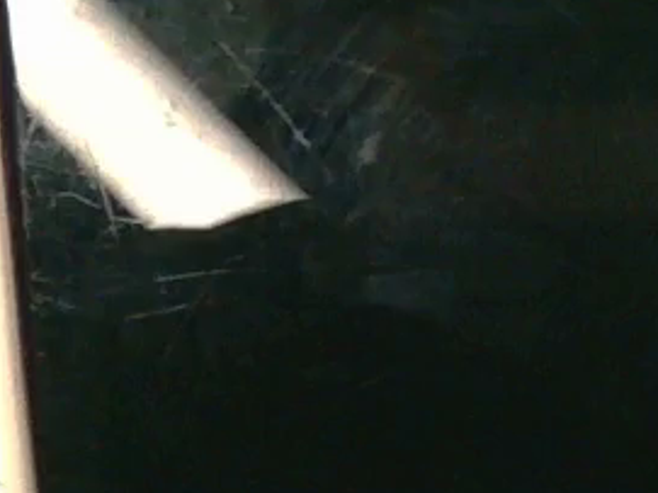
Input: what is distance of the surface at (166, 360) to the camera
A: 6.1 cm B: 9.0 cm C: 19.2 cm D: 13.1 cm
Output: B
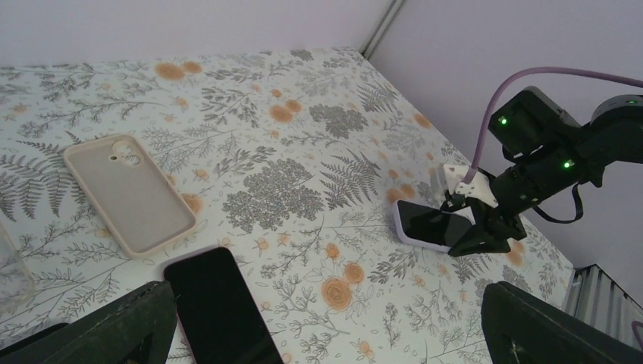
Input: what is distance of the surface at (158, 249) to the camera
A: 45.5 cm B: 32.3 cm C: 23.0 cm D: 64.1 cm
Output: B
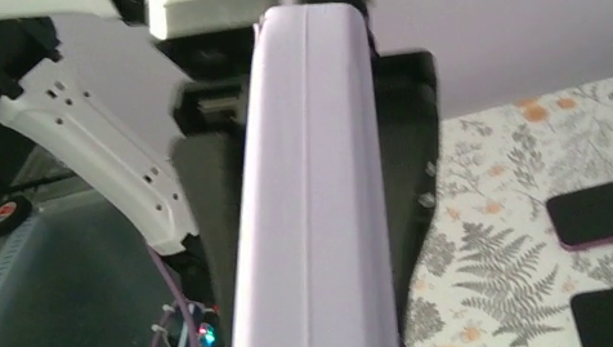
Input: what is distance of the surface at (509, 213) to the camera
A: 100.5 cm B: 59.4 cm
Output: B
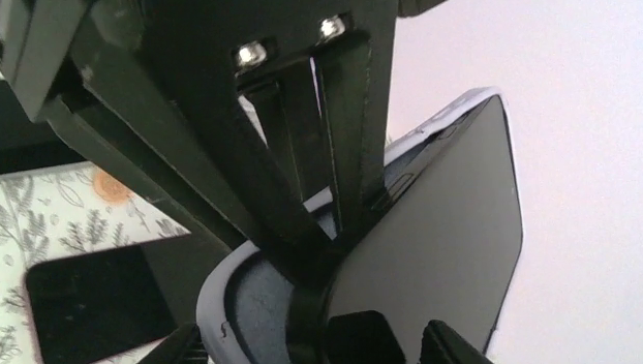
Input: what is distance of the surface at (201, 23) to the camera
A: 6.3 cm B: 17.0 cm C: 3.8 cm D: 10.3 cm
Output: A
